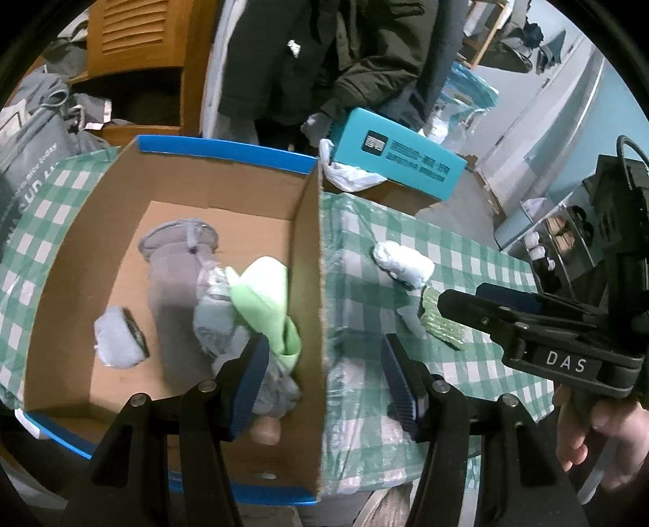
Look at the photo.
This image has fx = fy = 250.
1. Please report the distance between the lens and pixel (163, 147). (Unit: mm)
~218 millimeters
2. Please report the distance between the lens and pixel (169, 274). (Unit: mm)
~203 millimeters
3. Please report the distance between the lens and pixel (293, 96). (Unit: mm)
~458 millimeters
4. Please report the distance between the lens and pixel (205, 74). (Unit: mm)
~487 millimeters
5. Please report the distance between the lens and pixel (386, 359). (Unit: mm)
~105 millimeters
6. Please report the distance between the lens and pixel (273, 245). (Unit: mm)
~317 millimeters
